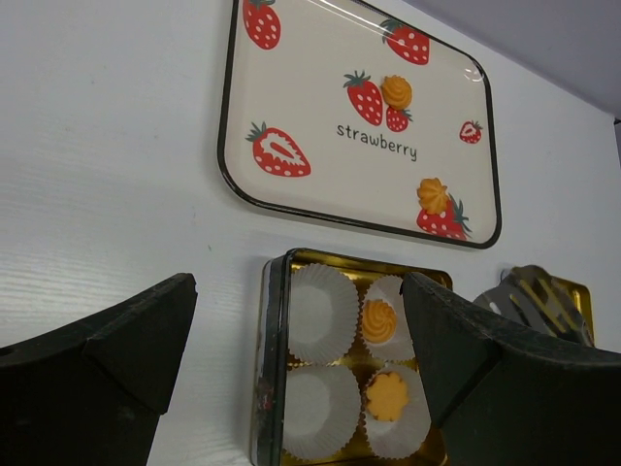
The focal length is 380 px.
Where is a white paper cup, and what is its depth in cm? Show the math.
Location: (324, 296)
Edges: (321, 364), (325, 266)
Size in pixels = sqrt((325 - 321)**2 + (364 - 266)**2) = 98 px
True size ~ 8.0 cm
Depth = focal length * true size / size in pixels = 380 * 8.0 / 98 = 31.0 cm
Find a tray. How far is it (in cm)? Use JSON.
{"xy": [307, 149], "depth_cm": 36.8}
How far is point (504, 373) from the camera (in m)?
0.072
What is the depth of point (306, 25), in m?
0.395
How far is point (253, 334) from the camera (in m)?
0.313
